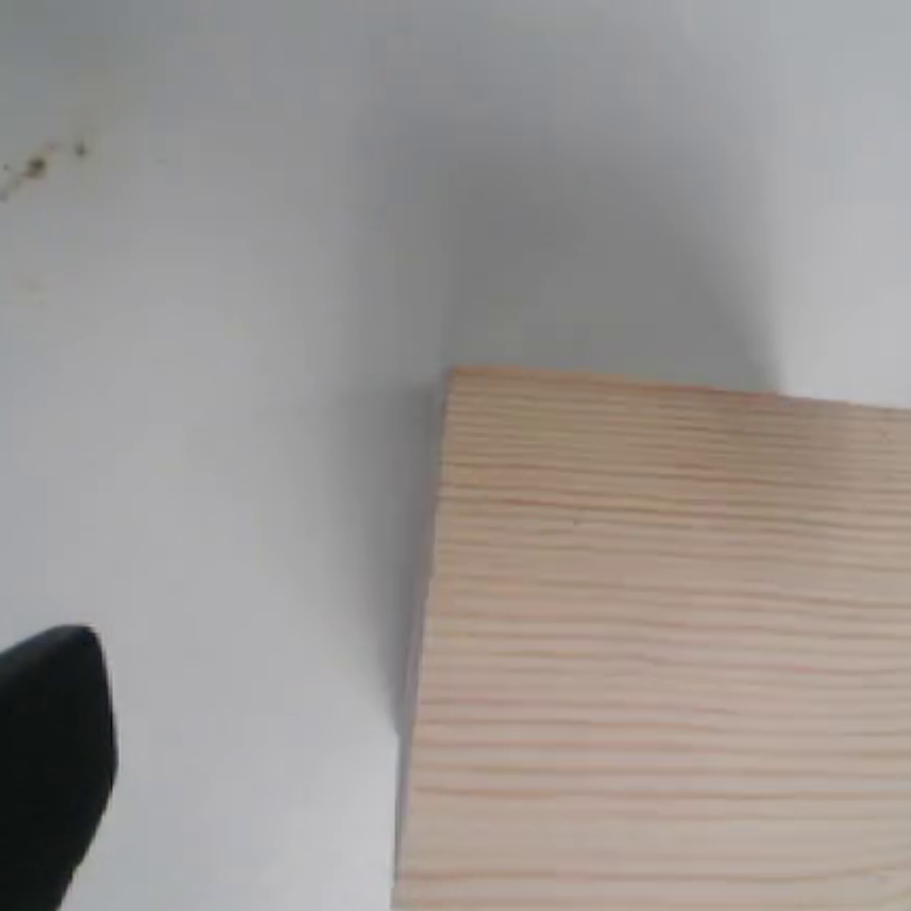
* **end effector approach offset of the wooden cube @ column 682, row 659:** 3.0 cm
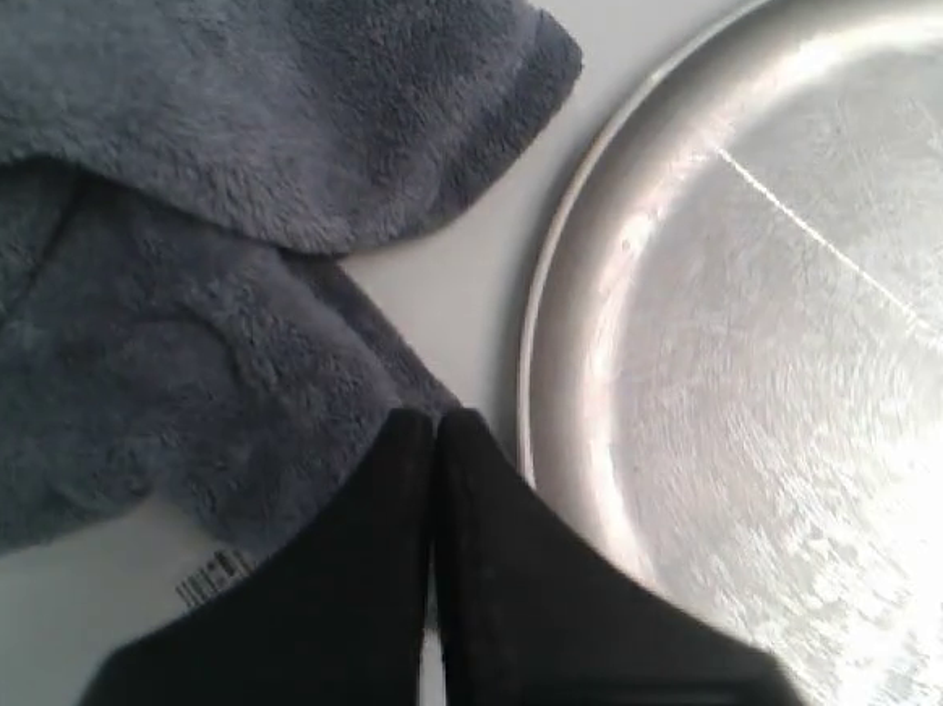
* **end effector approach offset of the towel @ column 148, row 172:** 7.3 cm
